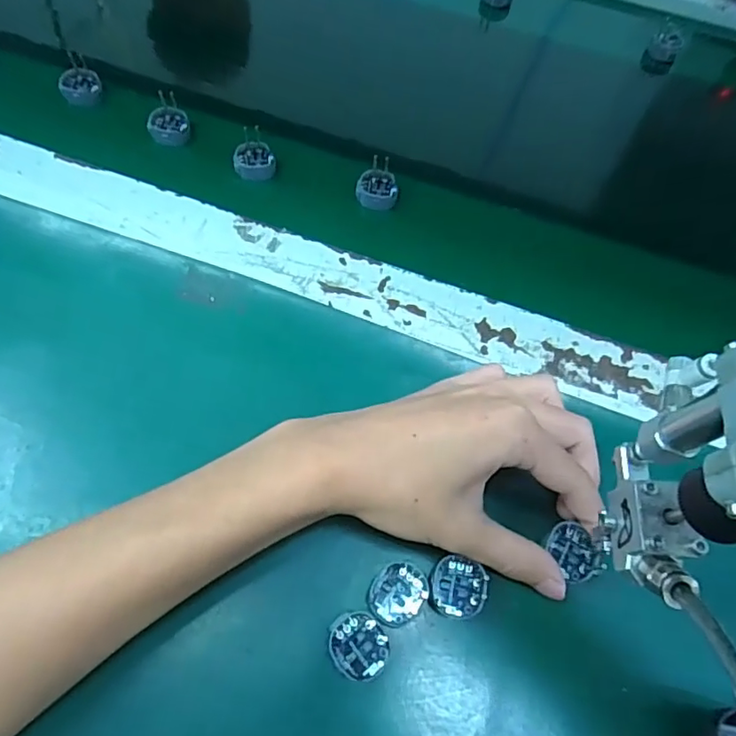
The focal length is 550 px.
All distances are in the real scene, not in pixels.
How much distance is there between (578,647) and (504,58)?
3.733ft

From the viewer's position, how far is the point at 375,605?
0.829 feet

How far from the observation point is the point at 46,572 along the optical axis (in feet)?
0.66

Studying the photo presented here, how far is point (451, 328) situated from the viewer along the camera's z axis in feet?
1.09

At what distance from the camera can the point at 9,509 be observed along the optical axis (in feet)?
0.89

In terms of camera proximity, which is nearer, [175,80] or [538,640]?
[538,640]

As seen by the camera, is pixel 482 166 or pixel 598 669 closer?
pixel 598 669

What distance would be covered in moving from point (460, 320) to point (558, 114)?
3.042ft

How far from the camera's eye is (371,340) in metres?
0.32

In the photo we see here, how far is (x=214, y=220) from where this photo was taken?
363 mm

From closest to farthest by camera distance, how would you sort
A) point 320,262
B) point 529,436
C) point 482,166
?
point 529,436
point 320,262
point 482,166

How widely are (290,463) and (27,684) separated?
12.4 centimetres

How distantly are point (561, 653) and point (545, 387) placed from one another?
0.13 meters

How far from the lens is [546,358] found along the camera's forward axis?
1.073 ft

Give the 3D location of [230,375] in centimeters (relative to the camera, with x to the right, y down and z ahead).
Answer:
(-7.7, 0.4, 30.6)

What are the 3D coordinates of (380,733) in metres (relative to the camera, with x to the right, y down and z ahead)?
(0.006, 0.160, 0.238)

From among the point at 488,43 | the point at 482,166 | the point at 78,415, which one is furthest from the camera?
the point at 482,166

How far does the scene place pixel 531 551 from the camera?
25.2 cm

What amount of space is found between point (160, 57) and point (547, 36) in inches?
30.77

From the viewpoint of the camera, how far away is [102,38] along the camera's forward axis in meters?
1.13

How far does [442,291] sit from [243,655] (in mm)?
229

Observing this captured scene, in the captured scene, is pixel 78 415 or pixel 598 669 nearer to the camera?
pixel 598 669

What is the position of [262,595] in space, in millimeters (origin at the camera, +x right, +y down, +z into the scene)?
(-49, 106, 254)
